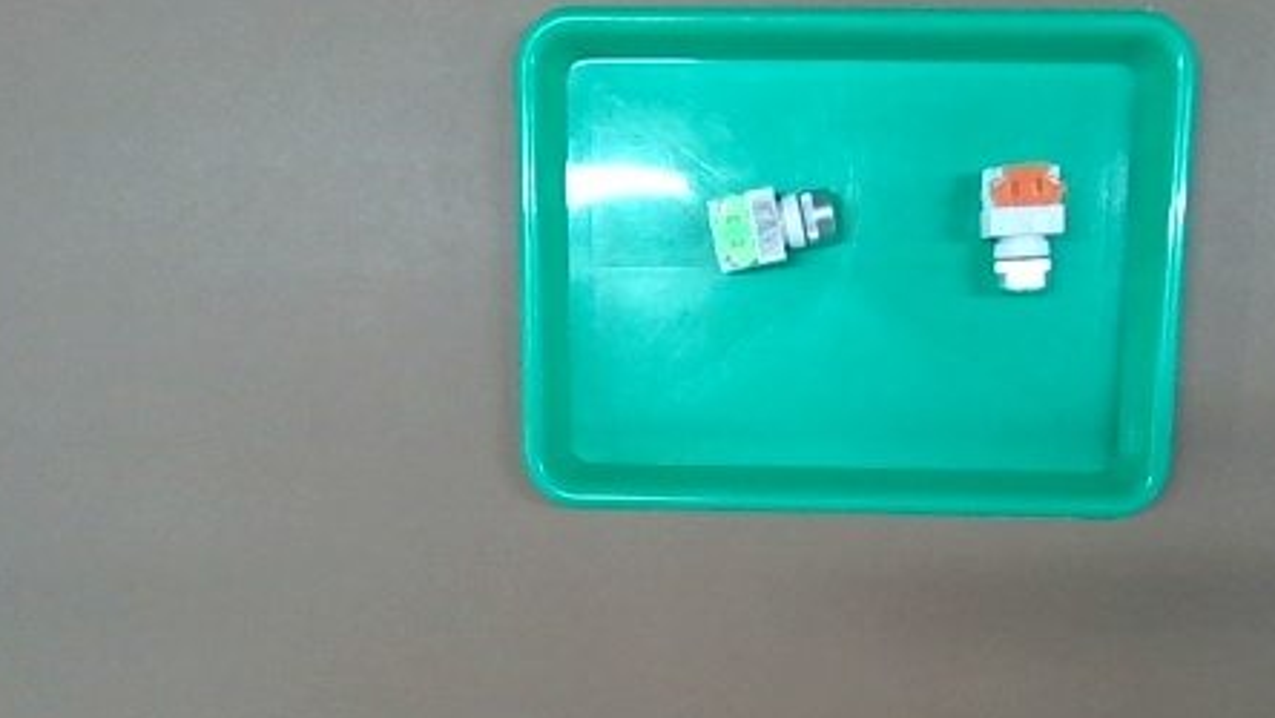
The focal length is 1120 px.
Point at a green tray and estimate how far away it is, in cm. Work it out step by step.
Position in the image: (860, 374)
Edges: (522, 259), (1182, 264)
Size in the image = √((1182 − 522)² + (264 − 259)²) = 660 px
Physical size ≈ 33.6 cm
Depth = focal length × physical size ÷ size in the image = 1120 × 33.6 ÷ 660 = 57.0 cm
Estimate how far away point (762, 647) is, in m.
0.623
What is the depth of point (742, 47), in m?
0.564
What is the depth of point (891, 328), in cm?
59.2
